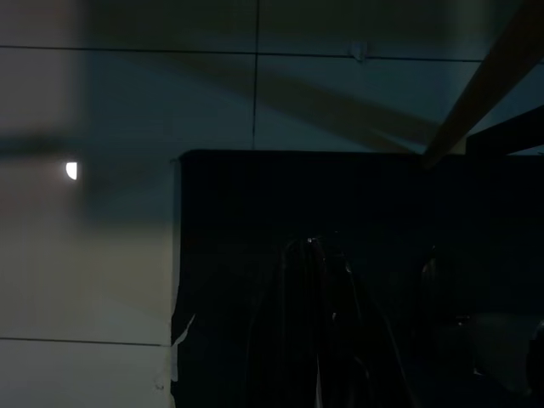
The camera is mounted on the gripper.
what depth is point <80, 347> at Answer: 66.6cm.
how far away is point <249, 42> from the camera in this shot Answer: 70.3cm.
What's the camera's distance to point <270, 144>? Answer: 68.4cm.
